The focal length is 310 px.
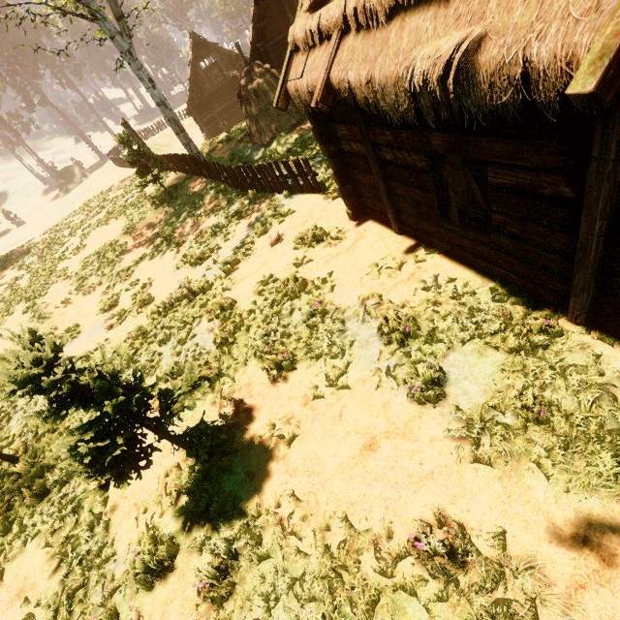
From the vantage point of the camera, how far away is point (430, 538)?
140 inches

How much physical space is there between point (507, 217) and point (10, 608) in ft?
33.1

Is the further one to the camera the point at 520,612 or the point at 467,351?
the point at 467,351

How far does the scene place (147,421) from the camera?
4180mm

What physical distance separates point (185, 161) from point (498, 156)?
686 inches

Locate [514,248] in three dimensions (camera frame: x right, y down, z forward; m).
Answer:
(2.96, -0.89, 4.48)

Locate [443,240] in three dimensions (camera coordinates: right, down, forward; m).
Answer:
(2.59, -1.35, 6.04)

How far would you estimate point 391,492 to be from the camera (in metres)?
4.02

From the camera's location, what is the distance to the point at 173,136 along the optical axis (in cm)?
4597

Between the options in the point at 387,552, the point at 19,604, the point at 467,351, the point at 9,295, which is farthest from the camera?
the point at 9,295

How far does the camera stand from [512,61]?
254cm

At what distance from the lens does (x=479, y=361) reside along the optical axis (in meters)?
4.58

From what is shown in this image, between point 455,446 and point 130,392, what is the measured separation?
13.9 feet

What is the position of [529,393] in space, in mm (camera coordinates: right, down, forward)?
(2672, 1021, 3775)

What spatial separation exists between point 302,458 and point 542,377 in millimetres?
3551

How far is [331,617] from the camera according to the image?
11.5 ft

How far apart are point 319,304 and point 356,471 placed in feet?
11.8

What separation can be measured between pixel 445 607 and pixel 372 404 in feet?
7.76

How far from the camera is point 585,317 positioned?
4070 mm

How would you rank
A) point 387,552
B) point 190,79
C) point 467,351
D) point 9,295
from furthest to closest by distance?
point 190,79
point 9,295
point 467,351
point 387,552

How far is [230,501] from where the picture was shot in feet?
16.2

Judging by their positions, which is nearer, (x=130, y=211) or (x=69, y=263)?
(x=69, y=263)

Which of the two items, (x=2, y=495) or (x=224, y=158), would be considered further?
(x=224, y=158)
